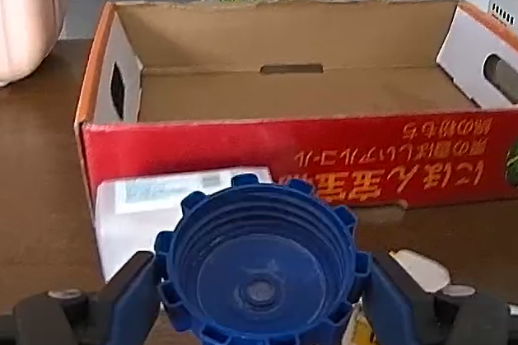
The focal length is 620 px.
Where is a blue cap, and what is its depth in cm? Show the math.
Location: (260, 266)
Edge pixels: (156, 261), (364, 285)
Span in pixels = sqrt((364 - 156)^2 + (285 - 261)^2) = 209 px
Real span ≈ 4.9 cm
Distance = focal length * real span / span in pixels = 620 * 4.9 / 209 = 14.5 cm
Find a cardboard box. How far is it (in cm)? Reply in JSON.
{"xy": [187, 84], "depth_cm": 52.5}
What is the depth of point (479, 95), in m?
0.505
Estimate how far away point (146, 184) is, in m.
0.282
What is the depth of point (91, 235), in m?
0.345
